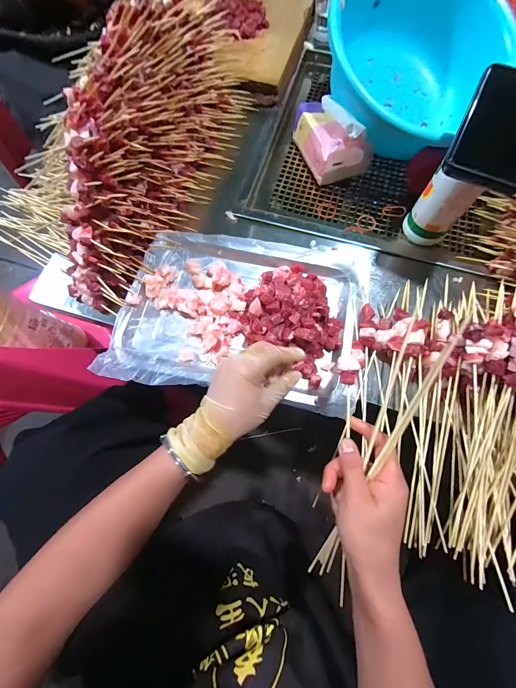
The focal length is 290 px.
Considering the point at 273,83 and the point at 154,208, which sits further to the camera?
the point at 273,83

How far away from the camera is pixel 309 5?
57.3 centimetres

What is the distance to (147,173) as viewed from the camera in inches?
16.39

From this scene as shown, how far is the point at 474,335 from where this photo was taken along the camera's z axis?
1.019ft

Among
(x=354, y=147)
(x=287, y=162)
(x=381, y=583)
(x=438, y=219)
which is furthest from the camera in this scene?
(x=287, y=162)

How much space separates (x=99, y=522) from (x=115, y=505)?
0.055 ft

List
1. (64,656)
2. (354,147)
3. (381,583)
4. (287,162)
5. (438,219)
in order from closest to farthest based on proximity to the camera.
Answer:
(381,583) → (64,656) → (438,219) → (354,147) → (287,162)

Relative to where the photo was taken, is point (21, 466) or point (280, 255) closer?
point (21, 466)

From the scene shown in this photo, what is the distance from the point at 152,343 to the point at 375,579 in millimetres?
341

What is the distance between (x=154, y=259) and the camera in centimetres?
42.1

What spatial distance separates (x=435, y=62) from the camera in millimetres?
502

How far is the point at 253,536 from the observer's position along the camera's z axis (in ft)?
1.596

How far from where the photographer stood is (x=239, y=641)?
315mm

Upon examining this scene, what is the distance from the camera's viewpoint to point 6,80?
0.617 m

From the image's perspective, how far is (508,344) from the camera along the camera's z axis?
29.4 centimetres

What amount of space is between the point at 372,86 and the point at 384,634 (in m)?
0.749

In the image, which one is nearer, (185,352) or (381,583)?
(381,583)

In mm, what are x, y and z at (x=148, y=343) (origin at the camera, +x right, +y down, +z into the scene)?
(-147, -1, 387)

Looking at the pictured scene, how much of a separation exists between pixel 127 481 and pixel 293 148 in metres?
0.572

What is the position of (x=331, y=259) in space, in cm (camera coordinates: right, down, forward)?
(10.4, -11.9, 40.6)

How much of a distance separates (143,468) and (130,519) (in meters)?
0.045

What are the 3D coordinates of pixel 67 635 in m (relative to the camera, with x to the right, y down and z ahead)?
(-0.157, 0.239, 0.237)

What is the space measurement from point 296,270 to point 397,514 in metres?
0.306
